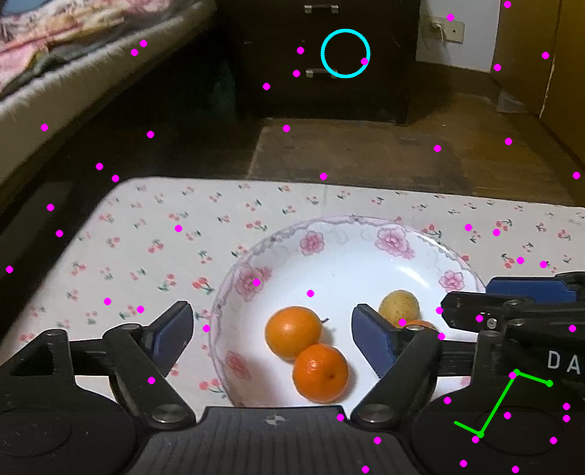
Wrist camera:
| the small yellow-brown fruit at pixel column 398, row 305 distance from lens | 0.216 m |
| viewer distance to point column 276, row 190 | 0.349 m |
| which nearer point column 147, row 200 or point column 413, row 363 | Point column 413, row 363 |
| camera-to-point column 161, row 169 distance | 0.580 m |
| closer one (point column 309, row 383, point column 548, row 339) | Point column 548, row 339 |
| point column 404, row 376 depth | 0.076 m |
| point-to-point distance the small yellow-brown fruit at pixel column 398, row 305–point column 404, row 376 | 0.146 m |
